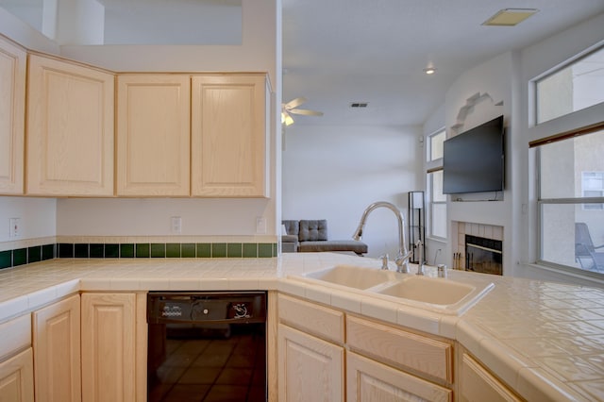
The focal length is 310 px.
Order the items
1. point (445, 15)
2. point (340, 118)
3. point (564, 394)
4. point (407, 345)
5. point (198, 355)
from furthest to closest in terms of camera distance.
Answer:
point (340, 118) → point (445, 15) → point (198, 355) → point (407, 345) → point (564, 394)

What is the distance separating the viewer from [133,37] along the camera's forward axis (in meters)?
3.12

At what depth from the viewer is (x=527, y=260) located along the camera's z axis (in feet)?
11.0

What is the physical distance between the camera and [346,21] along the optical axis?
114 inches

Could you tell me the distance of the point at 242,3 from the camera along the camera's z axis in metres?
2.27

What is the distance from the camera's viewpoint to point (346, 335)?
1242 millimetres

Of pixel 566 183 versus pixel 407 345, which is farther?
pixel 566 183

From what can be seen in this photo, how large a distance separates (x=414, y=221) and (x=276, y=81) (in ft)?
17.1

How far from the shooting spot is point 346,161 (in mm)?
6812

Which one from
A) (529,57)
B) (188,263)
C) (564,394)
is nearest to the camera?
(564,394)

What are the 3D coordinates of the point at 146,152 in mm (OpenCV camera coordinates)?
(-965, -302, 1907)

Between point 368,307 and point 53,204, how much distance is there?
2.28m

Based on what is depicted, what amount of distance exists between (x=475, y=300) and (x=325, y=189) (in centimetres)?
570

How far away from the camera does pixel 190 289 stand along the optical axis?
1.56 meters

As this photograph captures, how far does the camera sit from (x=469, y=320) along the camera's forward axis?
95 centimetres

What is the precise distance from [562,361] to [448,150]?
4.42 m

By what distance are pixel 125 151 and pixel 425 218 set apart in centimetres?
596

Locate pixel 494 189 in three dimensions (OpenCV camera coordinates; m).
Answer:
(2.24, -0.14, 3.56)

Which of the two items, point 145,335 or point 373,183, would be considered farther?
point 373,183

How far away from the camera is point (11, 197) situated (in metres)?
1.84

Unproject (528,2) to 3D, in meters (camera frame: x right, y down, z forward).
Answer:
(1.93, -1.69, 2.61)

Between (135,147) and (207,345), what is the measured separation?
4.11 feet

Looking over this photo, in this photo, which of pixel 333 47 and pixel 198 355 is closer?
pixel 198 355
